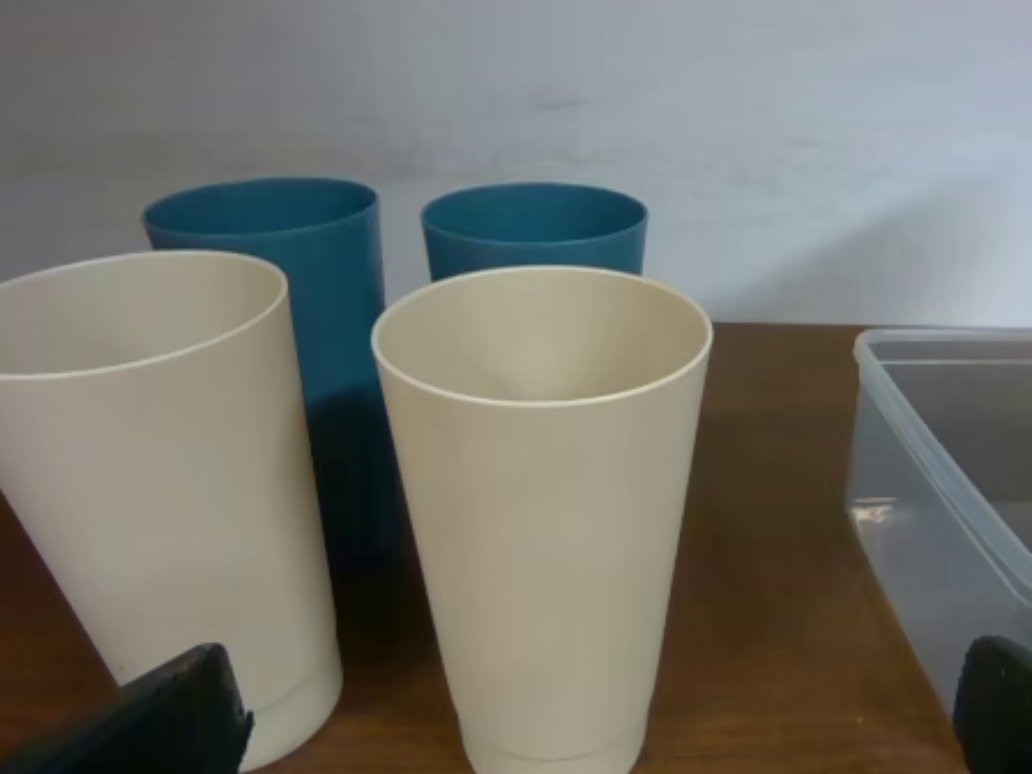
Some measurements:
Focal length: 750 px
* **length of the cream cups:** 0.179 m.
* **d(the cream cups at column 148, row 494, the container at column 975, row 530):** 0.252 m.
